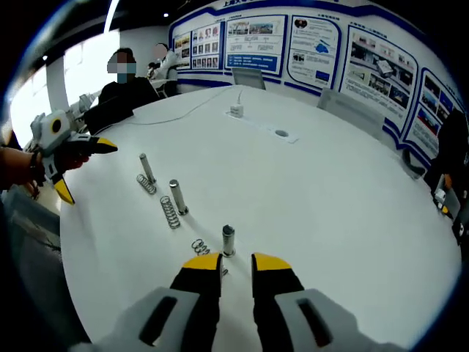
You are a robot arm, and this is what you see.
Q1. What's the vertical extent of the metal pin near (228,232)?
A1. The metal pin near (228,232) rises 2.3 in from the tabletop.

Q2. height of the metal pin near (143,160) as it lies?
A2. The metal pin near (143,160) rises 2.1 in from the tabletop.

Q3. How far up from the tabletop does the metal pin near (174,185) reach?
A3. The metal pin near (174,185) rises 2.2 in from the tabletop.

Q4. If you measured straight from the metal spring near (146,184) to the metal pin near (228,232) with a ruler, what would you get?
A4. The Euclidean distance from the metal spring near (146,184) to the metal pin near (228,232) measures 7.4 in.

